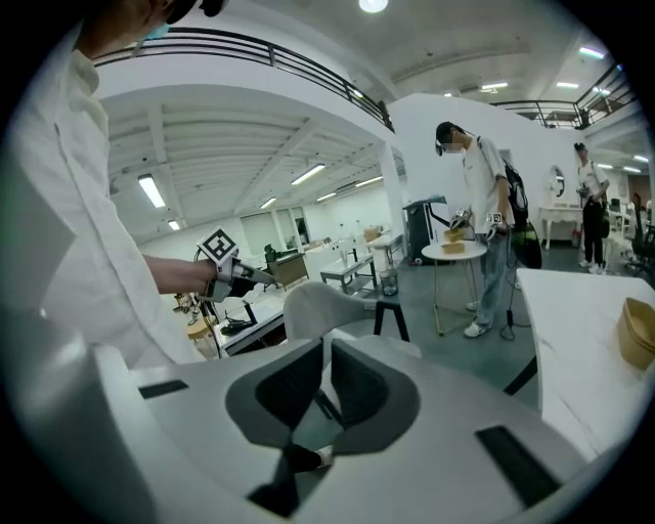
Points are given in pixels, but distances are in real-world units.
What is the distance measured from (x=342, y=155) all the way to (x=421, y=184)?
196.9cm

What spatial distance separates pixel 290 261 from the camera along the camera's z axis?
3.74m

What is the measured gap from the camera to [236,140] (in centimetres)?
174.1

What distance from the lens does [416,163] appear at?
282.4 cm

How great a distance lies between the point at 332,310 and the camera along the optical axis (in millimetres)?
750

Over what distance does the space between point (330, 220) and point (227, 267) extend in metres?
5.64

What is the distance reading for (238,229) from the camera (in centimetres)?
481.8

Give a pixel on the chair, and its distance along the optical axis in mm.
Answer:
[322, 306], 741 mm

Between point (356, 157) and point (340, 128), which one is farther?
point (356, 157)

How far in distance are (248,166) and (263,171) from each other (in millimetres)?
367

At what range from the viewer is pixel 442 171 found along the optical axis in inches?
99.20

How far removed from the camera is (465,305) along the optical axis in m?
1.22

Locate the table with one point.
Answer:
(582, 306)

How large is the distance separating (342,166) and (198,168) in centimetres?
326.0

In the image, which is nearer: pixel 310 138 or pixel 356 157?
pixel 310 138

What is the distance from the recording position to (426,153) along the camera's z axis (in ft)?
8.52

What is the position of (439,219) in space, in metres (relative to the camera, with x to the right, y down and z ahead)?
(1.669, -0.670, 2.025)

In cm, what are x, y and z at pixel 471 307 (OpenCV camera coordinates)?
(135.3, 42.4, 114.6)

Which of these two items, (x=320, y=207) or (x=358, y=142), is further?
(x=320, y=207)
